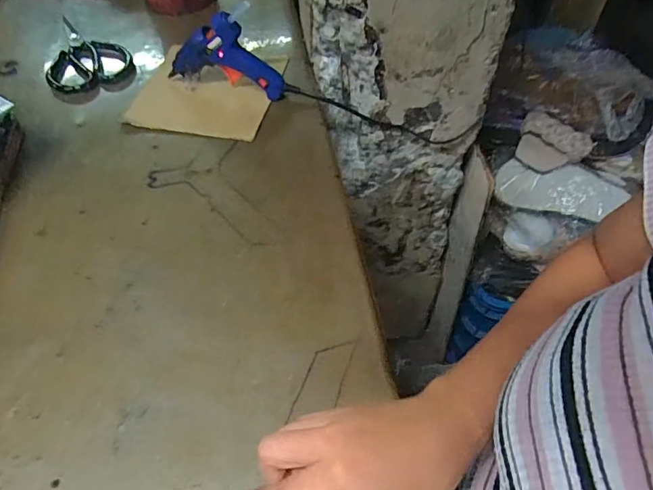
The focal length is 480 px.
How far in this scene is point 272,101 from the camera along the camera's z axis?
55.7cm

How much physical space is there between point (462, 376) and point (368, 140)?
1.198 ft

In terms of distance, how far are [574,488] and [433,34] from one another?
1.433 ft

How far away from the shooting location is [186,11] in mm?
707

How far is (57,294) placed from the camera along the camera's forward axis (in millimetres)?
416

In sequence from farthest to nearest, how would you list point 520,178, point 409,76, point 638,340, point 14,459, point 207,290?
point 520,178
point 409,76
point 207,290
point 14,459
point 638,340

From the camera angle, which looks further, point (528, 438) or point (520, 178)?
point (520, 178)

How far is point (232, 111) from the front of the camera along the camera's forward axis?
0.556 metres

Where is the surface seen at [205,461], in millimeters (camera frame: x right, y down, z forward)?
(-83, 147, 333)

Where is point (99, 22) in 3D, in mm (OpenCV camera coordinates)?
(-334, -328, 696)

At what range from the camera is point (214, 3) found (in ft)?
2.454

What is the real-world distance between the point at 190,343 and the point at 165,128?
0.889 ft

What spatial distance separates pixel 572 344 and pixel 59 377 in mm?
353

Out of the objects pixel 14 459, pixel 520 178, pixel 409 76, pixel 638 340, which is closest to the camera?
pixel 638 340

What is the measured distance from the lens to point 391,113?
0.569 meters

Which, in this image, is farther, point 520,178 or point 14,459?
point 520,178

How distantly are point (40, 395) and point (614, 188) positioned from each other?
78.8cm

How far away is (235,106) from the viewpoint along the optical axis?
0.563 meters

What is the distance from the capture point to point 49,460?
0.335 metres

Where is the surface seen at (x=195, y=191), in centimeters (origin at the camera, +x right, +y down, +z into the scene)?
(-13.2, -5.5, 48.2)

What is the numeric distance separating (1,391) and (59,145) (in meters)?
0.281

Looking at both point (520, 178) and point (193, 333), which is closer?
point (193, 333)

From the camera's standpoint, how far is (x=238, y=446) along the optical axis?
13.23 inches
